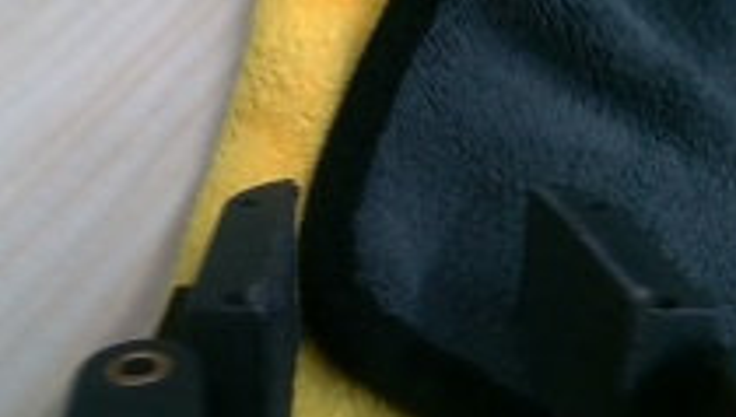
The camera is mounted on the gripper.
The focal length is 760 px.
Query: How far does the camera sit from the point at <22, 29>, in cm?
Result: 15.2 centimetres
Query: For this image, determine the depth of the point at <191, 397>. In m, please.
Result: 0.064 metres
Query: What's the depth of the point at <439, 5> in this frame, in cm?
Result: 16.4 centimetres
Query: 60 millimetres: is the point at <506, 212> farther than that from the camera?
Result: yep
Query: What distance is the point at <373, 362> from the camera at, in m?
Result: 0.106 metres
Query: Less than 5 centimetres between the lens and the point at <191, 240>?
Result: nope
